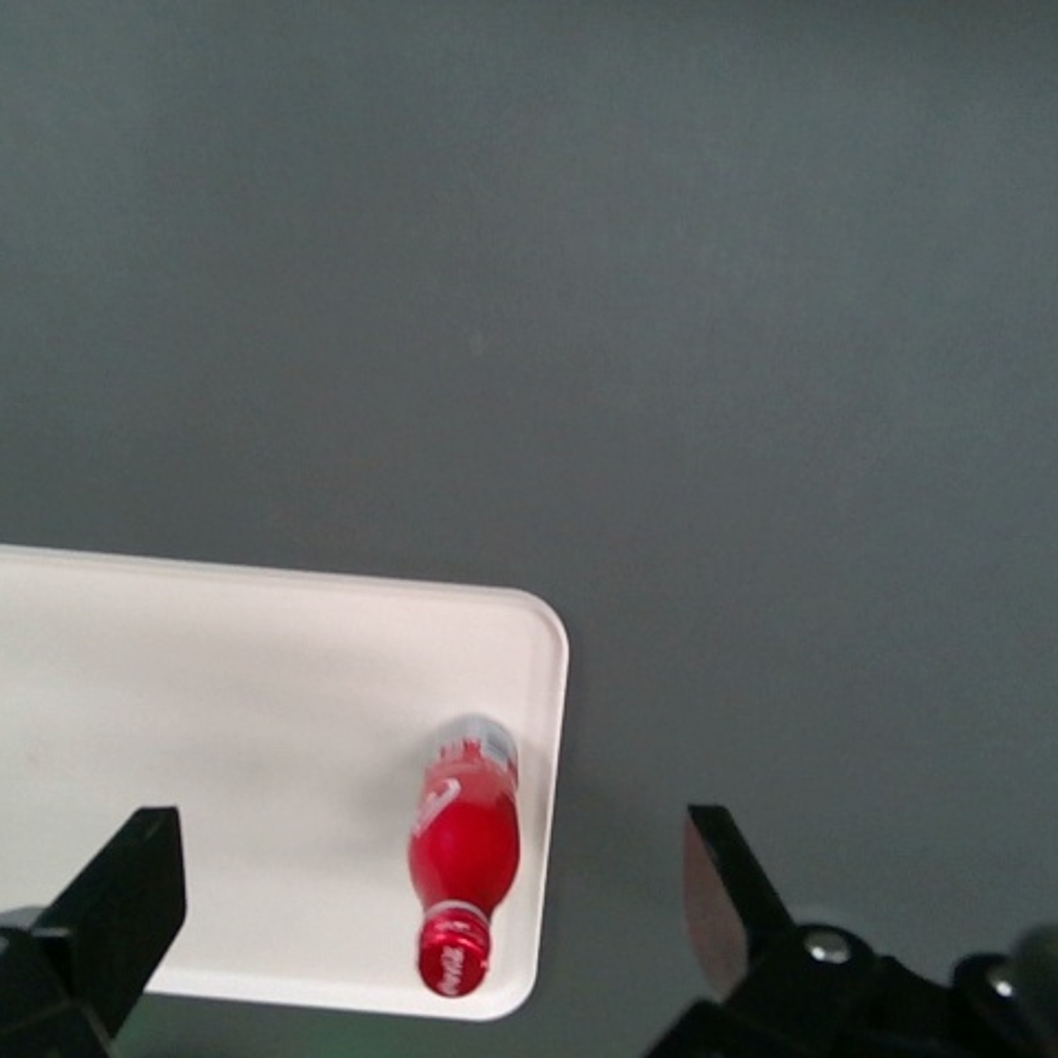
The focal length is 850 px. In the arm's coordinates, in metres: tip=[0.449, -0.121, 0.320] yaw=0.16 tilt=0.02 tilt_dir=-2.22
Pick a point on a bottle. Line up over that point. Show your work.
Bottle: at (461, 834)
Spot straight below the gripper: (469, 545)
Gap right in the picture ~ -0.003 m
Gap up in the picture ~ -0.115 m
Picture right, in the arm's axes = (cos(yaw), sin(yaw)) = (cos(0.16), sin(0.16)) = (0.987, 0.159)
Picture up, in the arm's axes = (-sin(yaw), cos(yaw)) = (-0.159, 0.987)
Move = gap right * picture right + gap up * picture up = -0.003 * (0.987, 0.159) + (-0.115) * (-0.159, 0.987) = (0.015, -0.114) m
Goal = tip + move = (0.449, -0.121) + (0.015, -0.114) = (0.464, -0.235) m
Length of the move = sqrt(0.015**2 + (-0.114)**2) = 0.115 m
Lined up before the move (within 0.02 m)? 0.115 >= 0.02, so no
